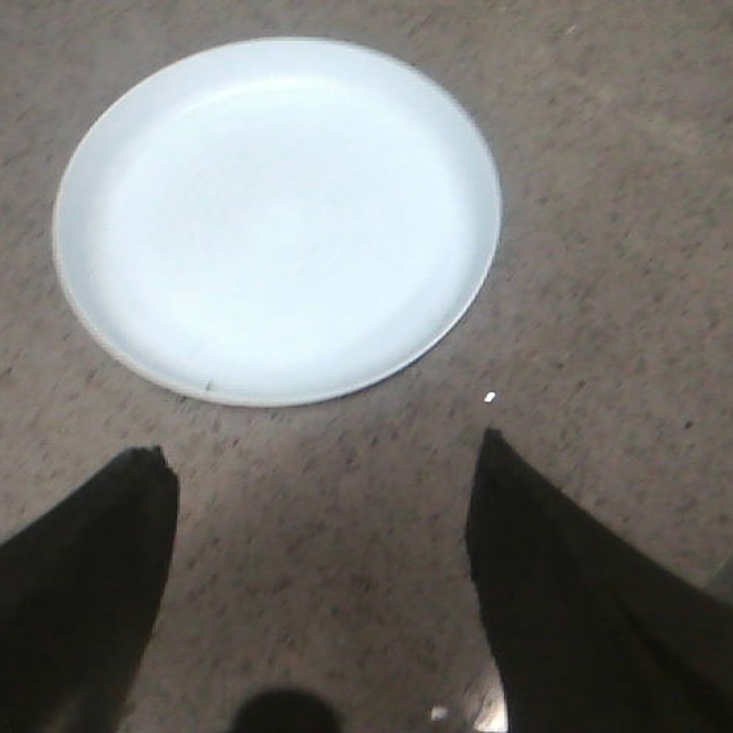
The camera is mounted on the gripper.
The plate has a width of 0.181 m.
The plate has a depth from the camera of 0.323 m.
